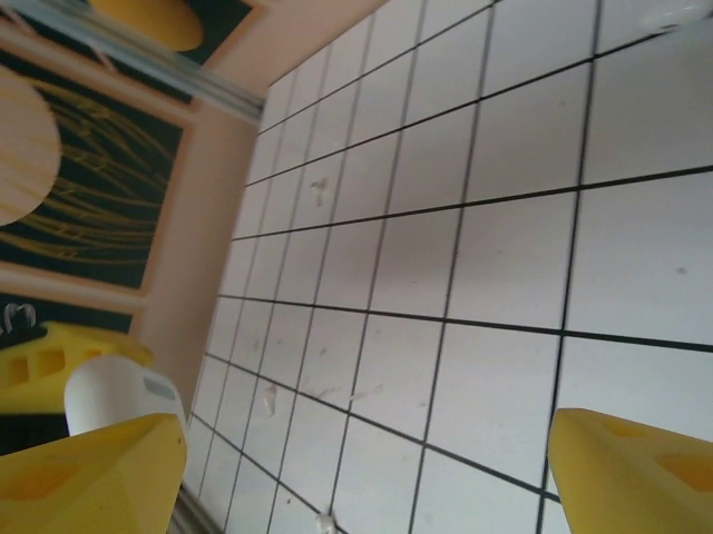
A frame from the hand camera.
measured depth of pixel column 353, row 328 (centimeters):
45.2
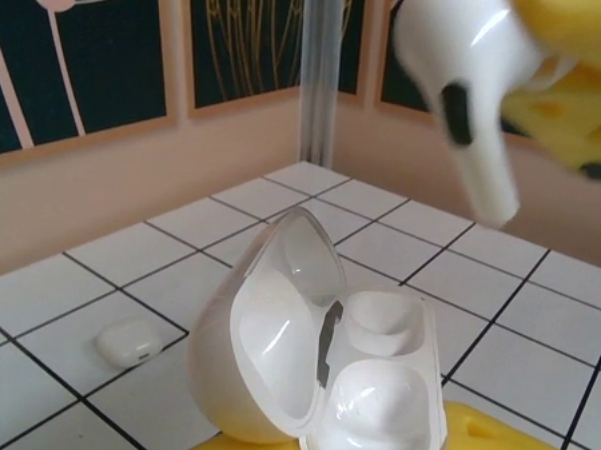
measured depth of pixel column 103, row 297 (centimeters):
50.6
